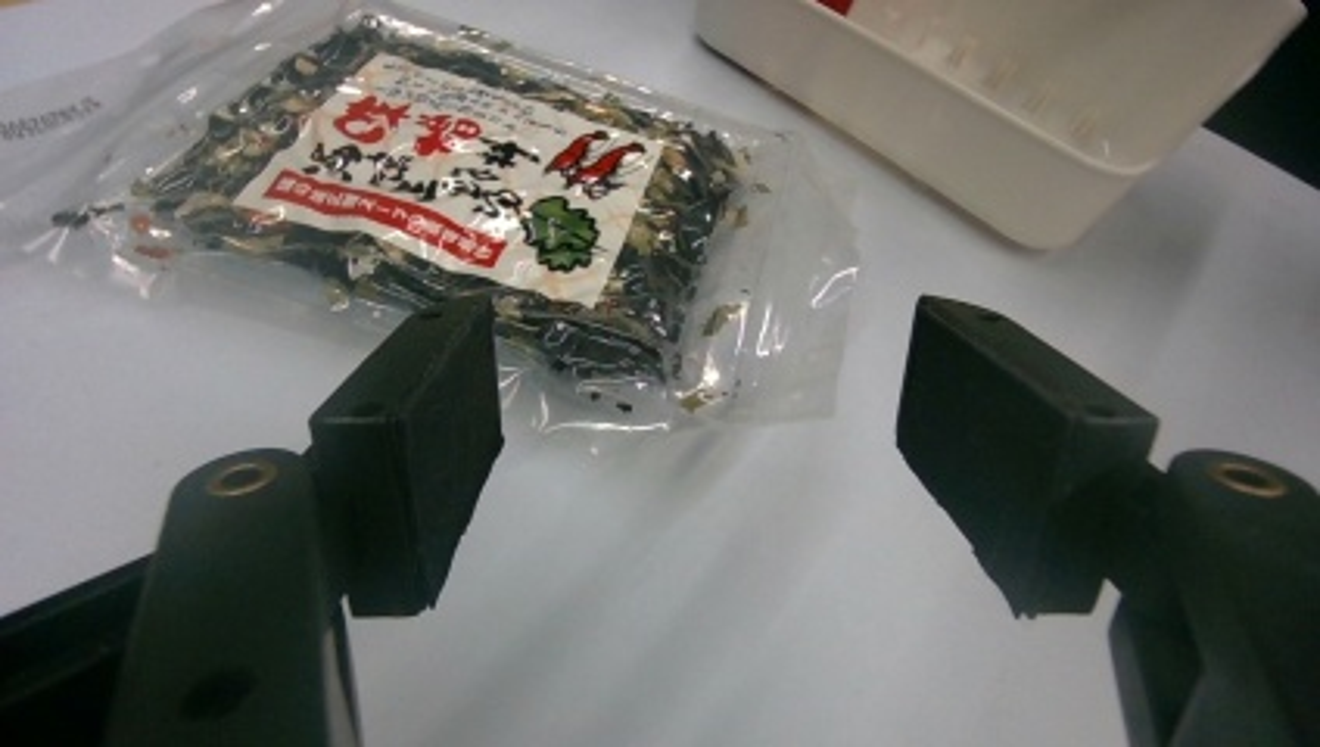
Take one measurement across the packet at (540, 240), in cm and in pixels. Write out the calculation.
True size ~ 26.3 cm
Edge pixels: (116, 96), (838, 342)
Size in pixels = sqrt((838 - 116)**2 + (342 - 96)**2) = 763 px
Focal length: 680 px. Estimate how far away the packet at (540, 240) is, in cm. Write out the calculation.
Depth = focal length * true size / size in pixels = 680 * 26.3 / 763 = 23.4 cm
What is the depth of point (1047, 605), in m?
0.081
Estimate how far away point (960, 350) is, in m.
0.092
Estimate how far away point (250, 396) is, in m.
0.188
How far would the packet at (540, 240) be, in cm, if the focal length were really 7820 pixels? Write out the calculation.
Depth = focal length * true size / size in pixels = 7820 * 26.3 / 763 = 269.5 cm
